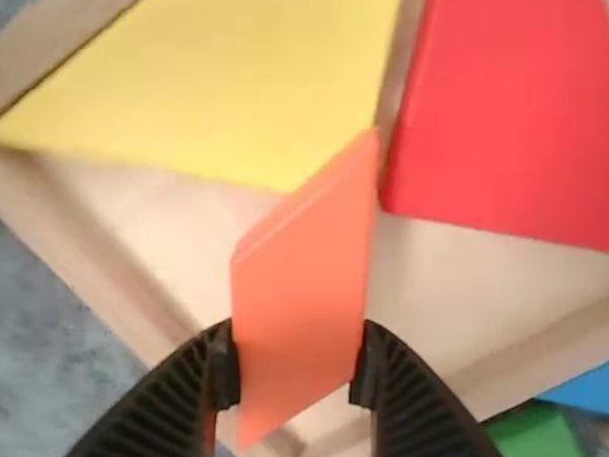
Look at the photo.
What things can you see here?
A black gripper, an orange block, a yellow piece, a red piece, a wooden tray, and bits of green and blue pieces.
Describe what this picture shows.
A black two-fingered gripper holds an orange slanted block over a wooden tray that has yellow and red pieces in it.
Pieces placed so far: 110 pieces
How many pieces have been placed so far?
110 pieces
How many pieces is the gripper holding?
Just one
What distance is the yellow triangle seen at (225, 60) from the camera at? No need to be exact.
10 cm.
